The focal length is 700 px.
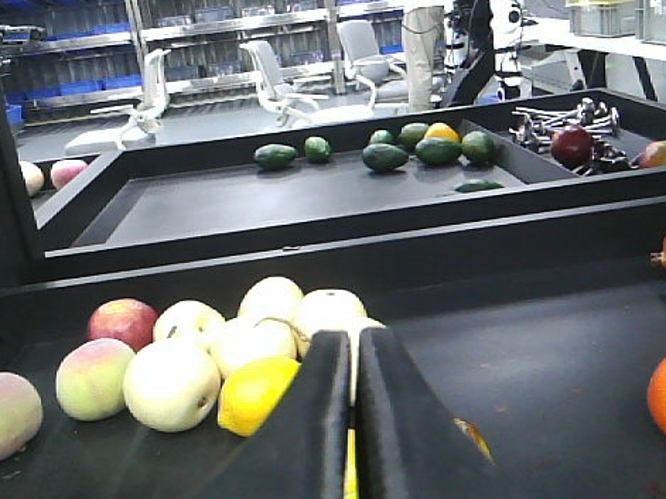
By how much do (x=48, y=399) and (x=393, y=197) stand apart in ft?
2.285

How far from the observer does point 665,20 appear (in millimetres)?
2224

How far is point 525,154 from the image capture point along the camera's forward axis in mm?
1253

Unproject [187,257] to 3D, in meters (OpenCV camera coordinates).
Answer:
(-0.198, 0.011, 0.960)

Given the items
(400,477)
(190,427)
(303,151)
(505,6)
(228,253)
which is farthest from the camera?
(505,6)

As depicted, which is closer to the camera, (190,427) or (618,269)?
(190,427)

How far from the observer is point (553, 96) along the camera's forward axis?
1.636 meters

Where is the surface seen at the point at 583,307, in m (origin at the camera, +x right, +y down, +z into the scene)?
(0.279, 0.065, 0.781)

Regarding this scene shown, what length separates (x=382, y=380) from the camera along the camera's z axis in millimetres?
97

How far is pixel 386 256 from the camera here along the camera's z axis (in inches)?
34.11

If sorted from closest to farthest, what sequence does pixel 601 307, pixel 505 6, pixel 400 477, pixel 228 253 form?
1. pixel 400 477
2. pixel 601 307
3. pixel 228 253
4. pixel 505 6

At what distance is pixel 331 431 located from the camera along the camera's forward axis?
85mm

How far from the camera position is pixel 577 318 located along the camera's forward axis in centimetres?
75.9

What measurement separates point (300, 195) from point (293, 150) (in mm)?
249

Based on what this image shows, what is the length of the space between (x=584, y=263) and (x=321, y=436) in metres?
0.863

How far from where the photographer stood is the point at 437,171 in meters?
1.390

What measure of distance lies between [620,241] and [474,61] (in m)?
1.737

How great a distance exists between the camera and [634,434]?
1.865 ft

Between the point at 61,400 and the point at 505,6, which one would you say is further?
the point at 505,6

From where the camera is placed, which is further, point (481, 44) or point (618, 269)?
point (481, 44)

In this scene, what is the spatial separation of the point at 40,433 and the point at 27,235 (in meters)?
0.321

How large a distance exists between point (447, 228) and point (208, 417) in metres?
0.375

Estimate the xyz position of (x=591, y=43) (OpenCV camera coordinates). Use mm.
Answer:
(1006, -804, 2668)
